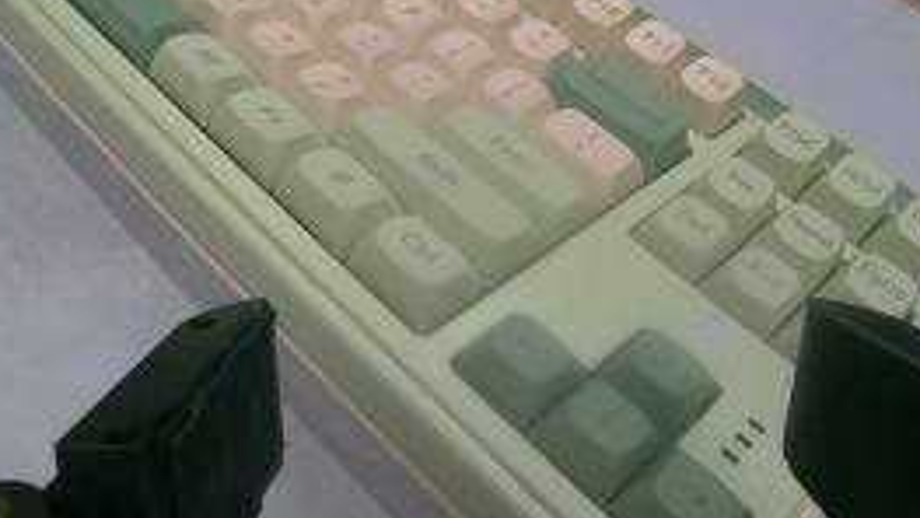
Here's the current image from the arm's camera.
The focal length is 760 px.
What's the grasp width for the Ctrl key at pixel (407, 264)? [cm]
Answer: It's about 2.2 cm across.
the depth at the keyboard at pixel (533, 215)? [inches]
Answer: Maybe 6.4 in.
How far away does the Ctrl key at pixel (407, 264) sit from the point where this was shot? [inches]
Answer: I'd estimate 5.6 in.
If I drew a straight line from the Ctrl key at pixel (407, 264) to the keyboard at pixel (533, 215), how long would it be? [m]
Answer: roughly 0.034 m
